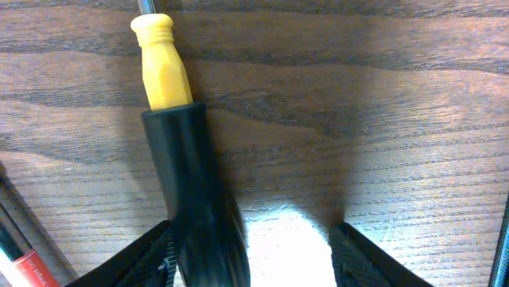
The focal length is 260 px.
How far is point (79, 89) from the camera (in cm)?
8.4
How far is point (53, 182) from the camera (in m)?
0.093
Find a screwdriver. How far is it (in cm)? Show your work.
Pixel: (207, 237)
Edge pixels: (151, 153), (210, 138)
Size in pixels = √((210 − 151)² + (153 − 138)²) = 61 px
Real size ≈ 1.7 cm
Depth = focal length × real size / size in pixels = 260 × 1.7 / 61 = 7.2 cm
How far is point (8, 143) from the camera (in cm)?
8.9
